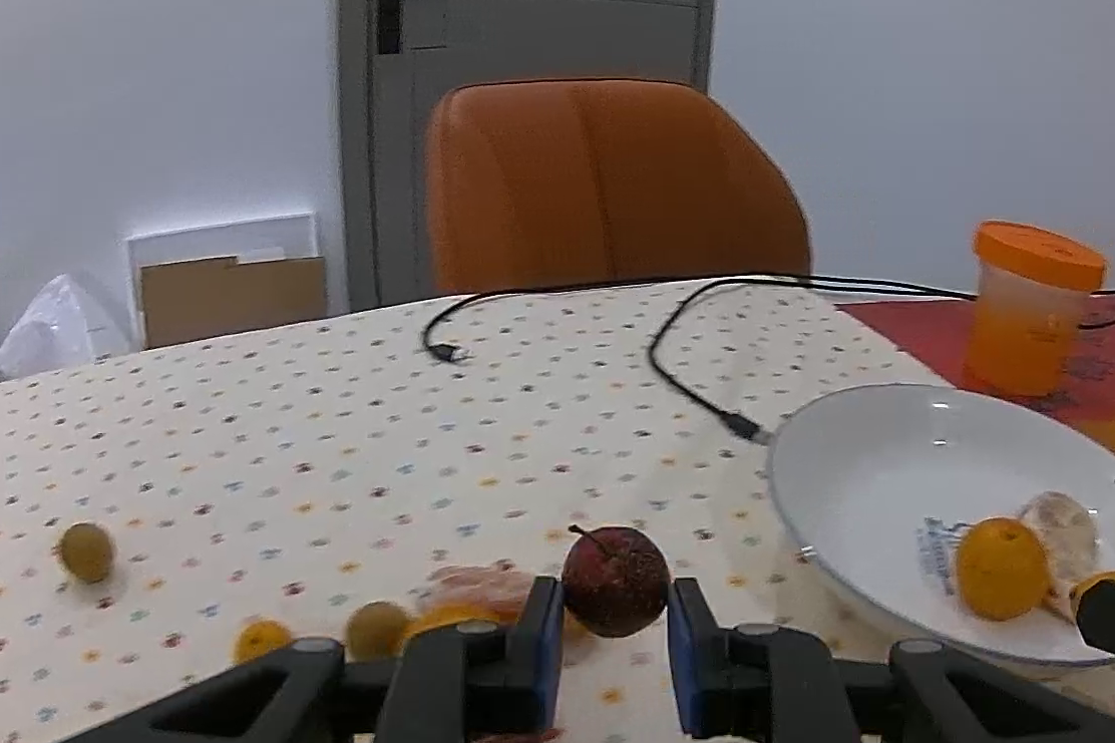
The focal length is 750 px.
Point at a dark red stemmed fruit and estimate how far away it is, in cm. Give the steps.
Position in the image: (616, 583)
Edge pixels: (616, 526), (616, 638)
Apparent span = 638 - 526 = 112 px
True span ~ 2.3 cm
Distance = focal length * true span / apparent span = 750 * 2.3 / 112 = 15.4 cm
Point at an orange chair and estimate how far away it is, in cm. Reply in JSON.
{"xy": [609, 192], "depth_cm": 75.4}
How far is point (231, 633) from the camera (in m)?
0.252
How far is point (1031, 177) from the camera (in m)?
0.914
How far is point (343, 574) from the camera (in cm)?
28.9
